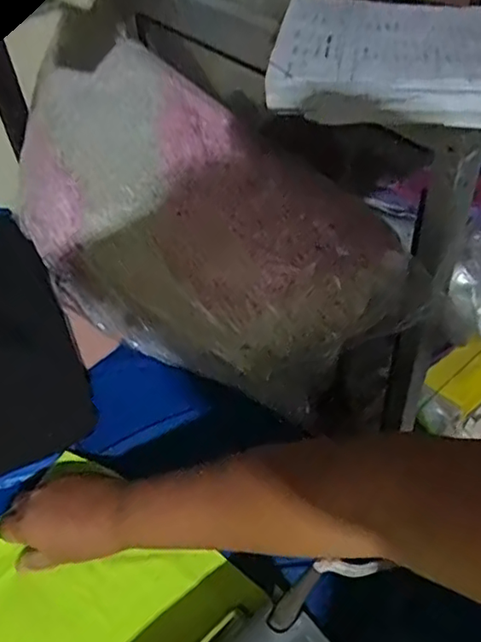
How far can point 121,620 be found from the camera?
482mm

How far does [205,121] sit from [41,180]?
0.17 meters

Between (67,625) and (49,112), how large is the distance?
1.514ft

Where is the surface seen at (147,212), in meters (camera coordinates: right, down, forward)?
(-0.081, -0.095, 0.539)

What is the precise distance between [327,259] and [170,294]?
0.488 feet

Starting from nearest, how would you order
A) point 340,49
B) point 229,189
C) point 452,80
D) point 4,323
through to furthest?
1. point 452,80
2. point 340,49
3. point 229,189
4. point 4,323

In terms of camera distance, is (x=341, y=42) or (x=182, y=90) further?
(x=182, y=90)

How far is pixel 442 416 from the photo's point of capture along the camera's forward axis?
1007 millimetres

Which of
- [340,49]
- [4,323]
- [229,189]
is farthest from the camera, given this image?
[4,323]

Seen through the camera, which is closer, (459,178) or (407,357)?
(459,178)

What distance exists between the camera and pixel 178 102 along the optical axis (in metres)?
0.58

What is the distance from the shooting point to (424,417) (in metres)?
0.99

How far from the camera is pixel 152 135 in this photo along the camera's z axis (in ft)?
1.87

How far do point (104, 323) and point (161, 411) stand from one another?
11.3 centimetres

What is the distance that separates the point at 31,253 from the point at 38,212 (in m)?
0.04

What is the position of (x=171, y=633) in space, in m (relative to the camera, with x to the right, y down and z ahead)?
(-0.055, 0.251, 0.474)

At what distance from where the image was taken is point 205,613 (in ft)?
1.58

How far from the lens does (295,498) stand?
351 mm

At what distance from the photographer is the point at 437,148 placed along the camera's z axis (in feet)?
1.41

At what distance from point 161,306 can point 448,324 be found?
0.914 ft

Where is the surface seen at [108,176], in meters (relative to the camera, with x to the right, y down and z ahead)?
(-0.120, -0.133, 0.569)

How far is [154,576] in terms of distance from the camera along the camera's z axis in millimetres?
501

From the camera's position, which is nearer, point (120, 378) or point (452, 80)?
point (452, 80)
